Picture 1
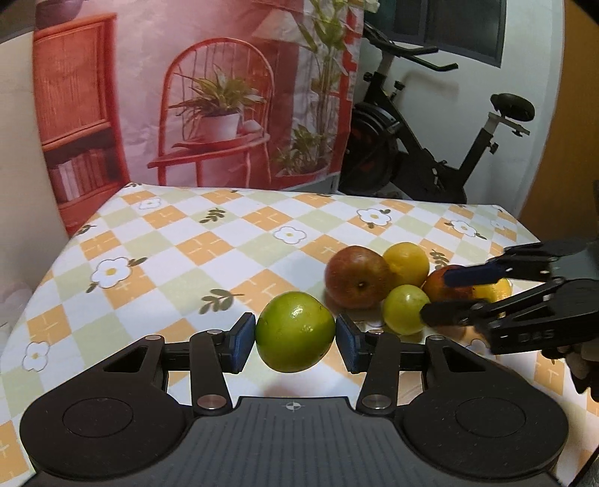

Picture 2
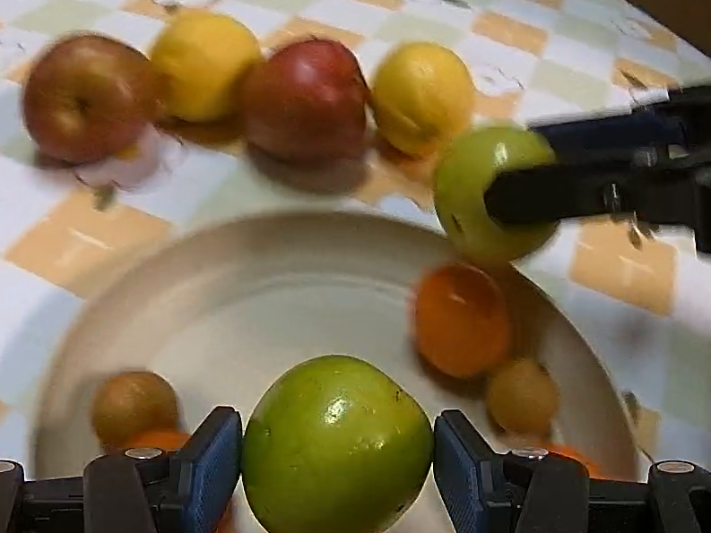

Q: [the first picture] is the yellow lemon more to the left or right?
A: right
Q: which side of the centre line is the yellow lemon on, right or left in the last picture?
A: left
